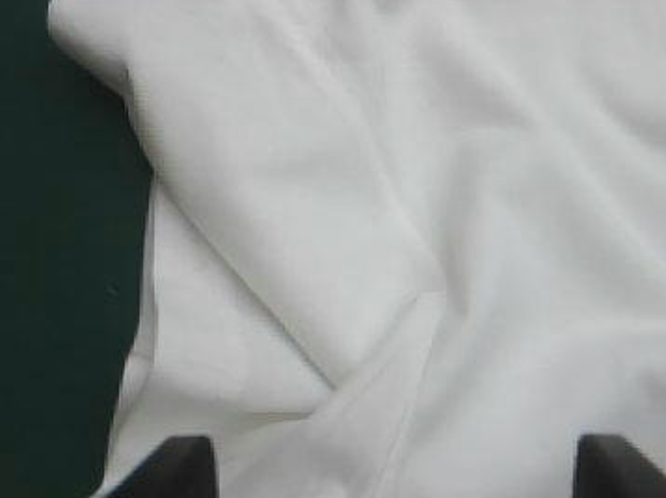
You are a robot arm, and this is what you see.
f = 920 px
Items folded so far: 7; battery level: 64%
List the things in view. White fabric, a dark green surface and two dark gripper tips.
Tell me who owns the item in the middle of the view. I can't tell from the photo who owns it.
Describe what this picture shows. A rumpled, folded piece of white fabric lies on a dark green surface, with two dark gripper tips visible at the bottom edge.
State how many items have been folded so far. 7 items
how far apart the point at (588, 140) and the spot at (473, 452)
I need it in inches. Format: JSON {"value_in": 3.8}
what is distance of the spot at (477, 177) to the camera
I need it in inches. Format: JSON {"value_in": 10.1}
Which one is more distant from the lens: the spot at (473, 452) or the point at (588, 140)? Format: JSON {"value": "point at (588, 140)"}
